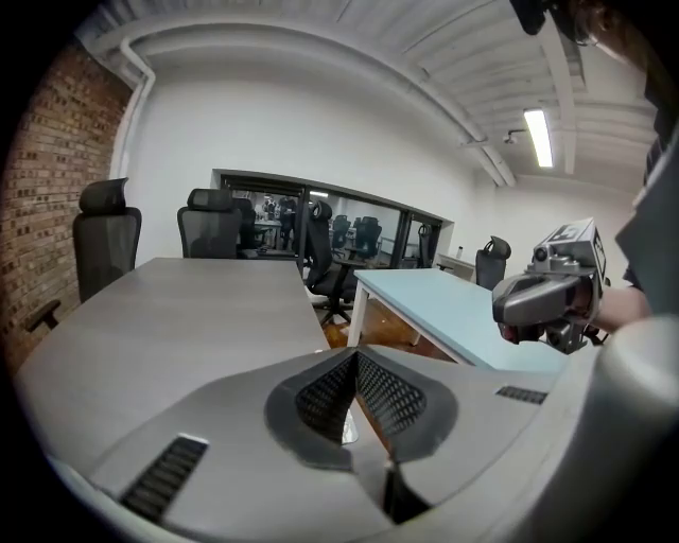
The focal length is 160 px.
Operator: What's the camera's distance to pixel (369, 326)?
Robot: ~1.59m
Operator: Of pixel (221, 372) and pixel (341, 129), which has the smaller depth?
Robot: Pixel (221, 372)
Operator: Checking: how far is pixel (369, 326) from pixel (332, 133)?
Robot: ~2.04m
Operator: Camera-wise, pixel (381, 364) or pixel (332, 133), which is closer?
Robot: Pixel (381, 364)
Operator: Need depth of pixel (345, 205) from the camera.
Robot: ~2.01m
Operator: Estimate the distance between the camera and pixel (261, 205).
Robot: ~1.58m
